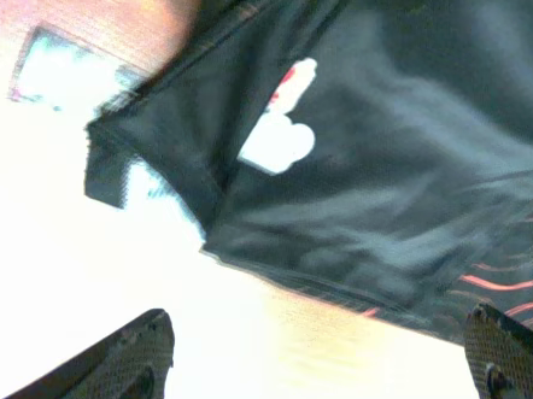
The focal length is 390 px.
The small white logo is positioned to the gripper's left.
